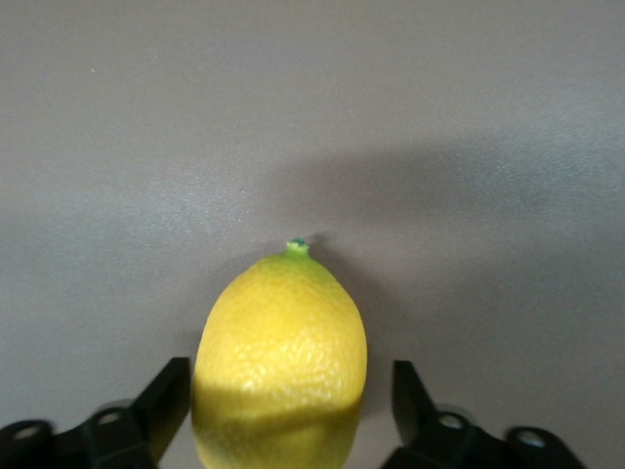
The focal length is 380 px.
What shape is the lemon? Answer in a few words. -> Oval, like an egg
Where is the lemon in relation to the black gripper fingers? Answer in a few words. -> Between the two fingers
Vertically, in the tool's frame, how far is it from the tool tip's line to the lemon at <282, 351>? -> up: 3.3 centimeters
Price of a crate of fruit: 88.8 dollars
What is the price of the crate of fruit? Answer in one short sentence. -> The crate of fruit costs 88.8 dollars.
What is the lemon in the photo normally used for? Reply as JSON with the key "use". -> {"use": "flavouring food and drinks"}
